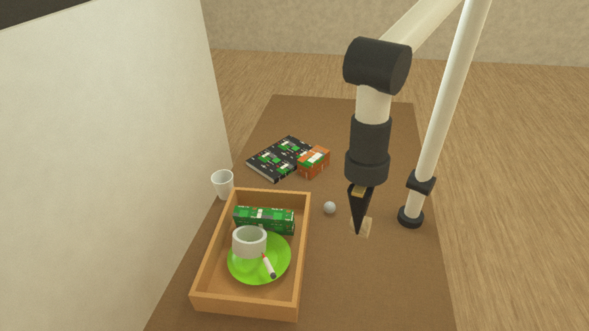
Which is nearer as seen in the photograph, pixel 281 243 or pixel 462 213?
pixel 281 243

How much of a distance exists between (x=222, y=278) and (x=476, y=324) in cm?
121.3

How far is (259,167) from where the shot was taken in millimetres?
1192

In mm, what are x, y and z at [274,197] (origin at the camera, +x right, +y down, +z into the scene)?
(-66, 105, 1022)

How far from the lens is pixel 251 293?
2.680ft

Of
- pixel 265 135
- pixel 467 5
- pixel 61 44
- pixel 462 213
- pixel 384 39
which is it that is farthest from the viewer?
pixel 462 213

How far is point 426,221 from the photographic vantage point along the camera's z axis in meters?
0.990

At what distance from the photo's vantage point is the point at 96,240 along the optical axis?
101.0cm

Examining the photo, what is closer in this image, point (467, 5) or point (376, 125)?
point (376, 125)

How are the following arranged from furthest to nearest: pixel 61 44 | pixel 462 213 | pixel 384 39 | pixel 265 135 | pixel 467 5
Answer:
pixel 462 213 > pixel 265 135 > pixel 61 44 > pixel 467 5 > pixel 384 39

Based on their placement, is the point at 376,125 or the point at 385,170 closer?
the point at 376,125

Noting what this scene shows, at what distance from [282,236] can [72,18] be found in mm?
848

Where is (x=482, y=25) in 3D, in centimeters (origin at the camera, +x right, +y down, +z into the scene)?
(37.2, -27.8, 61.8)

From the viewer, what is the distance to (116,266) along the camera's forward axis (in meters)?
1.112

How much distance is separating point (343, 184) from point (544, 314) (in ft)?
3.834

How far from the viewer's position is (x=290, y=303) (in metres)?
0.721

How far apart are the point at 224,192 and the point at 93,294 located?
1.767 feet

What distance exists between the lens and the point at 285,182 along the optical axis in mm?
1155

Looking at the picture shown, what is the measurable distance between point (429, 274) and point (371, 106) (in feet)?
2.118

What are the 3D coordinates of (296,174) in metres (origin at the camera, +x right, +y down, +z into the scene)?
(0.006, 0.034, 1.188)

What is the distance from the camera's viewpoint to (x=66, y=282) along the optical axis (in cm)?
91.5

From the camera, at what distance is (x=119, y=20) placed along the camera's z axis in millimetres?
1012

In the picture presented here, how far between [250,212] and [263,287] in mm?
212
